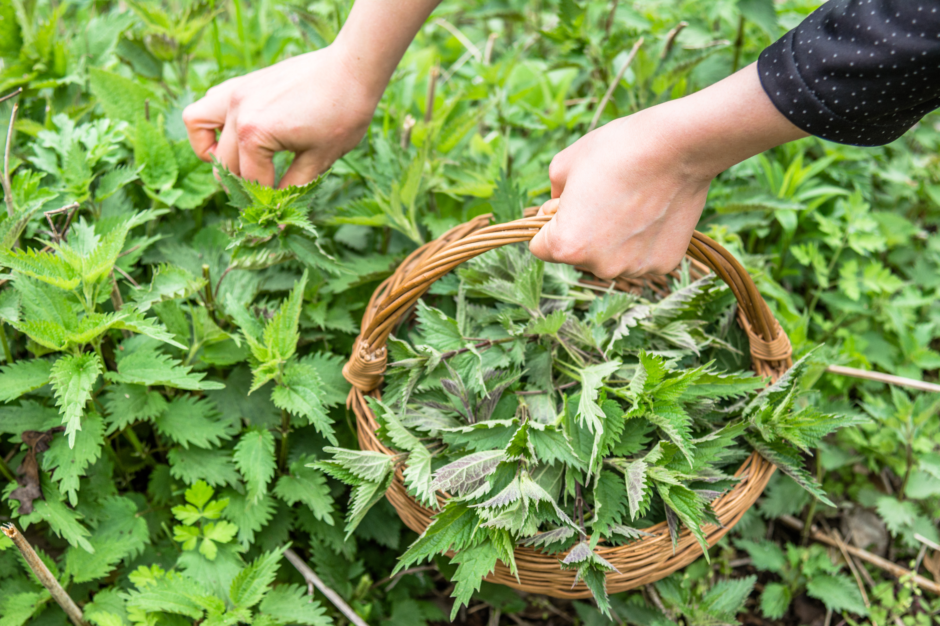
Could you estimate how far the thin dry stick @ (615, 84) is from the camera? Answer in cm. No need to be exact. 62 centimeters
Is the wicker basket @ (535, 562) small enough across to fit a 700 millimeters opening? yes
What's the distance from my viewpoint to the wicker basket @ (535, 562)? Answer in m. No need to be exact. 0.43 meters
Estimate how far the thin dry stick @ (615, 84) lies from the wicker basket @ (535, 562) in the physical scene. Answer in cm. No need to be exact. 41 centimeters
